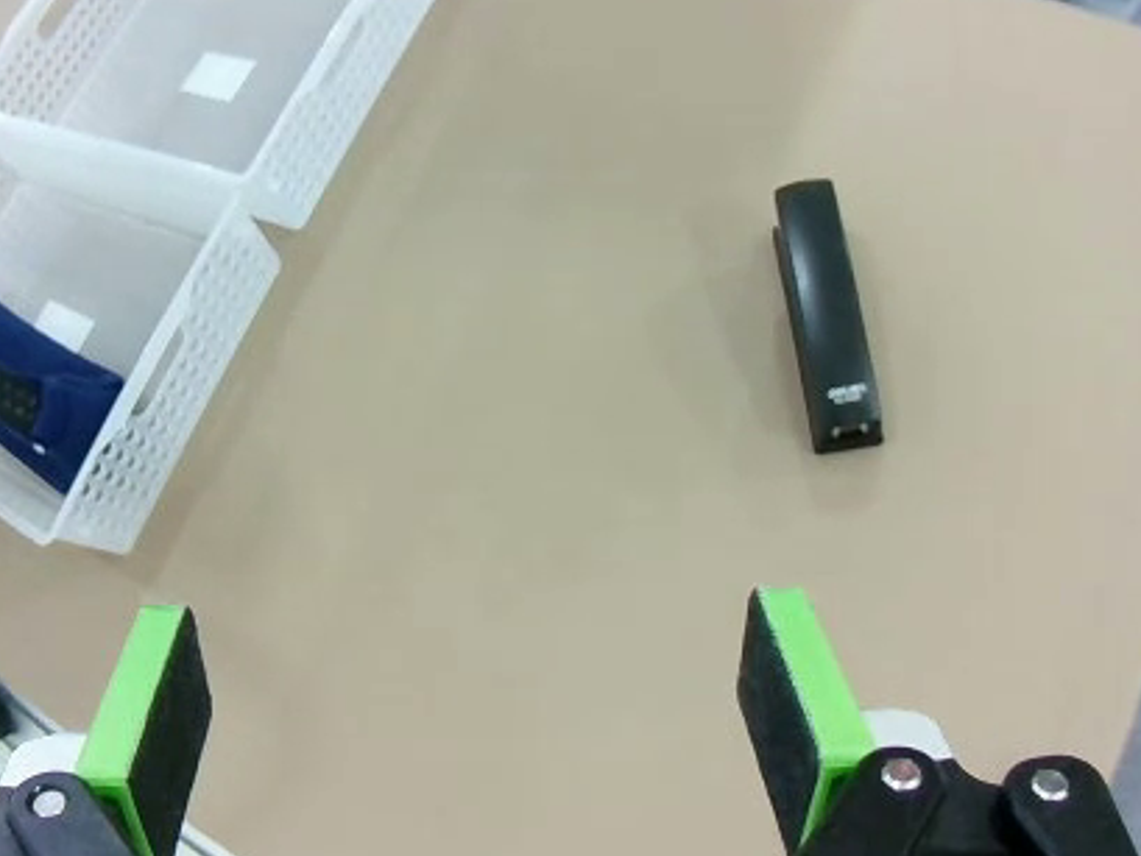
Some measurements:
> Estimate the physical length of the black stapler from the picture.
11.9 cm
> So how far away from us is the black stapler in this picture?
42.0 cm
